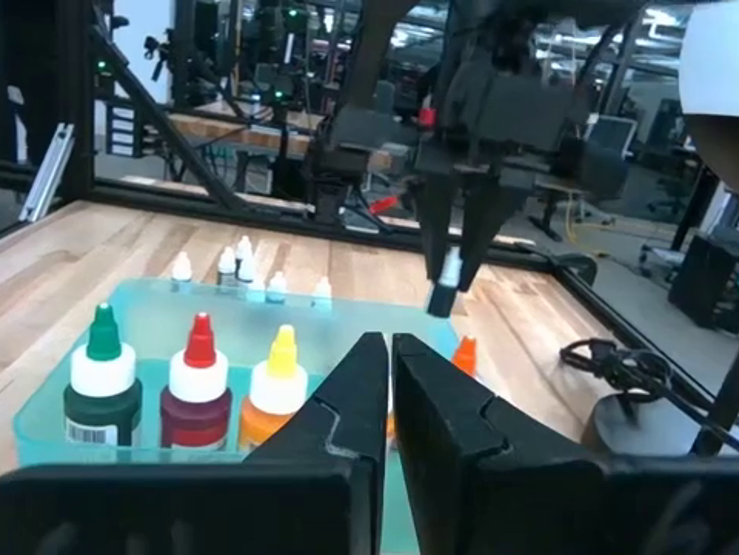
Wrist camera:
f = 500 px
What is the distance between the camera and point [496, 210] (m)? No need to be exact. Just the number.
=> 0.32
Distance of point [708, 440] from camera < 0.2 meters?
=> No
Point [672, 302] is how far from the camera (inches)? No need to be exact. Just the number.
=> 137
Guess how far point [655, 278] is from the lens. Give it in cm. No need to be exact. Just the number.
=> 380
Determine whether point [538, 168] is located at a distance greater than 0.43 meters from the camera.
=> No
